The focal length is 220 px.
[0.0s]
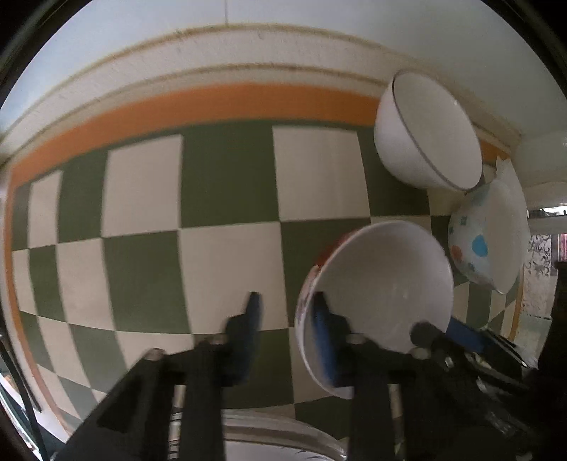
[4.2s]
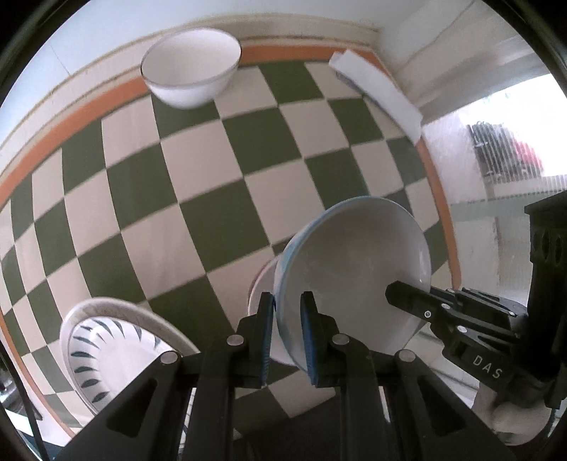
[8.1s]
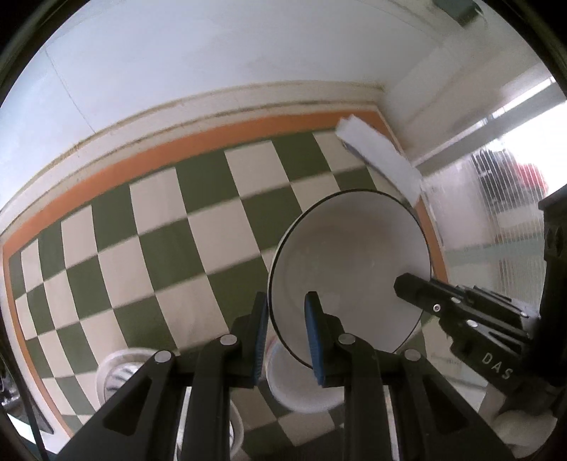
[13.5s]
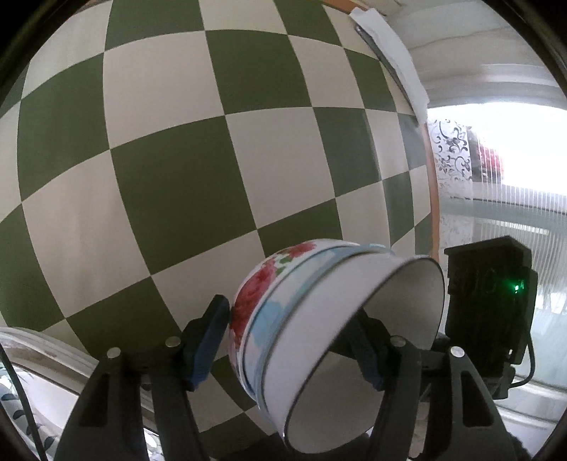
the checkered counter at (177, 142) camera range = 10.4 centimetres
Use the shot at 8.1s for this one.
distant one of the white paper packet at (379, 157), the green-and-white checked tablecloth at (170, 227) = The white paper packet
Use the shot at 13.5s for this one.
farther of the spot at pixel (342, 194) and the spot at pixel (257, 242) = The spot at pixel (342, 194)
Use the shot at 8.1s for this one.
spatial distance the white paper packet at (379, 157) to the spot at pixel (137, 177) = 38.9 centimetres
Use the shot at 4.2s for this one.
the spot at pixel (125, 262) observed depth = 17.8 centimetres
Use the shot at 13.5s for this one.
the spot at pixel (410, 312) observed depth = 11.0 centimetres
